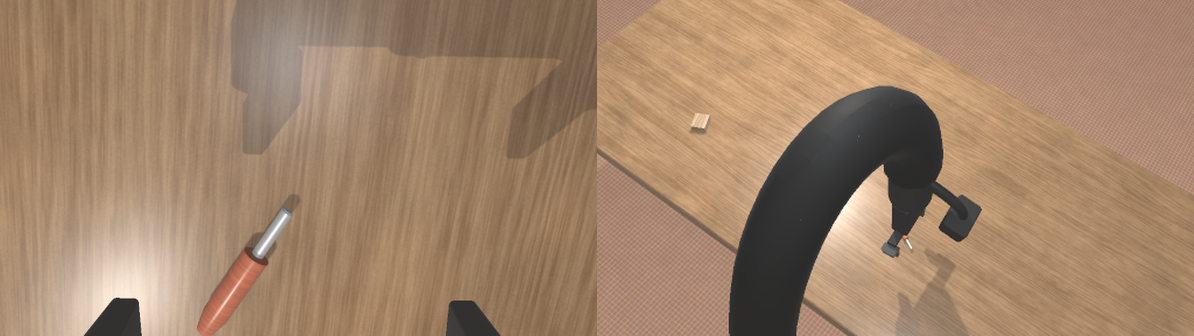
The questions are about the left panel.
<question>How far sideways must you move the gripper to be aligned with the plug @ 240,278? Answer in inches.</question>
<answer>Left: 0.7 in</answer>
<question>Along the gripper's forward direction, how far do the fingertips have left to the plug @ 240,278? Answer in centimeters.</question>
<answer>4.4 cm</answer>
